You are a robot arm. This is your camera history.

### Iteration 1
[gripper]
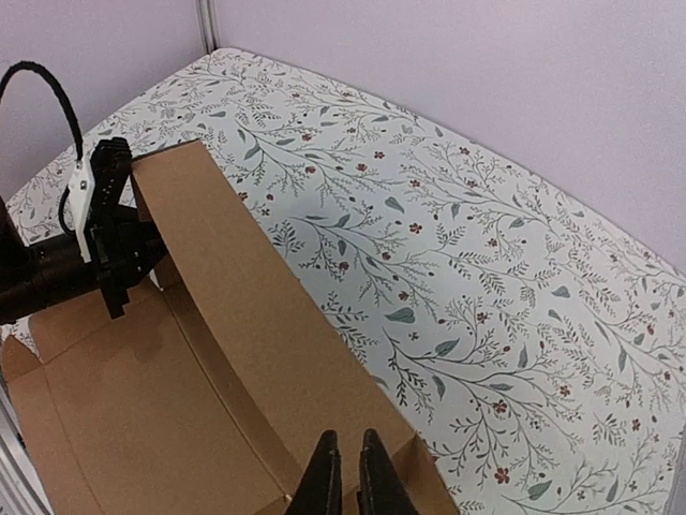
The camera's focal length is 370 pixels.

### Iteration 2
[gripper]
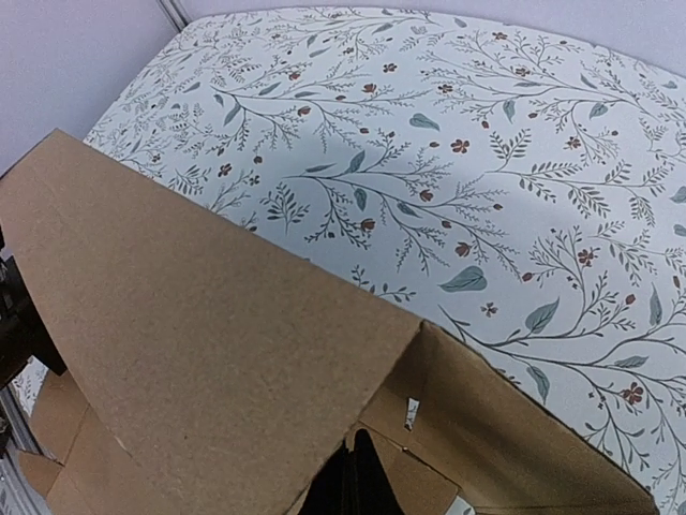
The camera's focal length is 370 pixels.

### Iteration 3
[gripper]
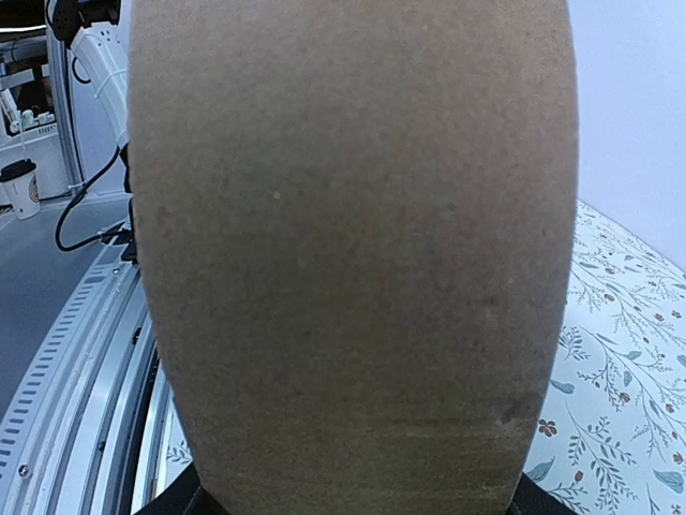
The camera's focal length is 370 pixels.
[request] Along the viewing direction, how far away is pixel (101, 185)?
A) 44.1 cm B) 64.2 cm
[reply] B) 64.2 cm
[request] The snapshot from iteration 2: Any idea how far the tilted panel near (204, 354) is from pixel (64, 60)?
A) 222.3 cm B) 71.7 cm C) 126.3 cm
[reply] B) 71.7 cm
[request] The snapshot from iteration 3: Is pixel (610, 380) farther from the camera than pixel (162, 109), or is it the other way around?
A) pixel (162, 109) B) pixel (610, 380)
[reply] B) pixel (610, 380)
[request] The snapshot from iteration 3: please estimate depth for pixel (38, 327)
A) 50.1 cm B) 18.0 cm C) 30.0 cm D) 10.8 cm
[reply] C) 30.0 cm
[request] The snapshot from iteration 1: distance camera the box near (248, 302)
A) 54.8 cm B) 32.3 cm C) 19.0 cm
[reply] C) 19.0 cm
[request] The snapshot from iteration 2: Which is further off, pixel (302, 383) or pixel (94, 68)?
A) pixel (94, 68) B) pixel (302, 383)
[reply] A) pixel (94, 68)
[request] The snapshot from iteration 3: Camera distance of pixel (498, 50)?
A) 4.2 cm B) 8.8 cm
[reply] A) 4.2 cm
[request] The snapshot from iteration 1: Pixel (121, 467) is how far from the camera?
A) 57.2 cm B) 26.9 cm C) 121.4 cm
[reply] B) 26.9 cm
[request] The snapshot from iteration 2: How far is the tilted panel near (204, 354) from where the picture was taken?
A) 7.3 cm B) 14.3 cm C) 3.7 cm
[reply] A) 7.3 cm
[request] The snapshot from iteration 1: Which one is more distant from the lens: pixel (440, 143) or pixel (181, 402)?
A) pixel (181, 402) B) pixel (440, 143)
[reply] B) pixel (440, 143)
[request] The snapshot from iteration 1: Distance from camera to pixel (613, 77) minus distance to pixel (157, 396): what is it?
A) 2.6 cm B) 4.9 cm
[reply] B) 4.9 cm
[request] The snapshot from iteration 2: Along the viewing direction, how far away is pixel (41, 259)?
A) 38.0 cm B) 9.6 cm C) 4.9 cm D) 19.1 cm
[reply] B) 9.6 cm
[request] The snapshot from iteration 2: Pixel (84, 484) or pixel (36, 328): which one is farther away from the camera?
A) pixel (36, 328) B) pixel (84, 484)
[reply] B) pixel (84, 484)
